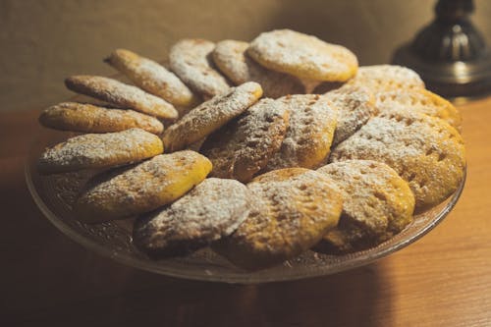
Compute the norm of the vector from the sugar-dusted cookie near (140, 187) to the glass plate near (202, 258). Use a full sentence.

The direct distance between the sugar-dusted cookie near (140, 187) and the glass plate near (202, 258) works out to 0.061 m.

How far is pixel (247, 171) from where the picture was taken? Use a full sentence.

Judging by eye, pixel (247, 171) is 0.549 m from the camera.

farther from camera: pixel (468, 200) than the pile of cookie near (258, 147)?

Yes.

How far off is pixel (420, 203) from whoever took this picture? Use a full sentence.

The distance between the lens and pixel (420, 203) is 0.532 m.

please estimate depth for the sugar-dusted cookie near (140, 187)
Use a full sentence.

Measured from the camera, the sugar-dusted cookie near (140, 187) is 0.507 m away.

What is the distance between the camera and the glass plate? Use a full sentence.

The z-distance from the camera to the glass plate is 0.490 m.

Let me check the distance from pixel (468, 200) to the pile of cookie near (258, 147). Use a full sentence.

The distance of pixel (468, 200) from the pile of cookie near (258, 147) is about 0.217 m.

